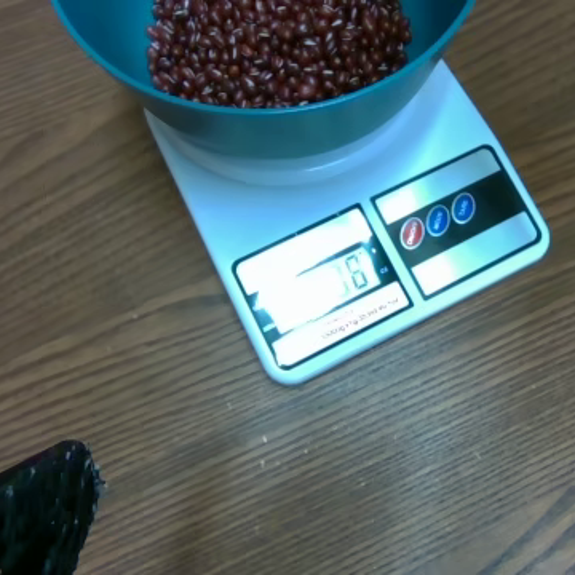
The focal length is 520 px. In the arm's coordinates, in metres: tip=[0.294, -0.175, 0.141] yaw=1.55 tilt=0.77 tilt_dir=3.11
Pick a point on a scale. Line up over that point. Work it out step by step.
Scale: pixel (364, 232)
Going straight down, the gripper lands at: (341, 464)
Error right in the image ≈ 0.010 m
Error up in the image ≈ 0.105 m
Image right, in the arm's axes = (cos(yaw), sin(yaw)) = (cos(1.55), sin(1.55)) = (0.021, 1.000)
Image up, in the arm's axes = (-sin(yaw), cos(yaw)) = (-1.000, 0.021)
Move = error right · image right + error up · image up = 0.010 · (0.021, 1.000) + 0.105 · (-1.000, 0.021) = (-0.105, 0.012) m
New position = tip + move = (0.294, -0.175) + (-0.105, 0.012) = (0.189, -0.163) m
Length of the move = √((-0.105)² + 0.012²) = 0.106 m
Lined up before the move (within 0.02 m)? 0.106 ≥ 0.02, so no
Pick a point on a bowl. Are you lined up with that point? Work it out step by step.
Bowl: pixel (286, 133)
Going straight down, the gripper lands at: (341, 464)
Error right in the image ≈ -0.021 m
Error up in the image ≈ 0.115 m
Image right, in the arm's axes = (cos(yaw), sin(yaw)) = (cos(1.55), sin(1.55)) = (0.021, 1.000)
Image up, in the arm's axes = (-sin(yaw), cos(yaw)) = (-1.000, 0.021)
Move = error right · image right + error up · image up = -0.021 · (0.021, 1.000) + 0.115 · (-1.000, 0.021) = (-0.115, -0.019) m
New position = tip + move = (0.294, -0.175) + (-0.115, -0.019) = (0.179, -0.194) m
Length of the move = √((-0.115)² + (-0.019)²) = 0.117 m
Lined up (within 0.02 m)? 0.117 ≥ 0.02, so no
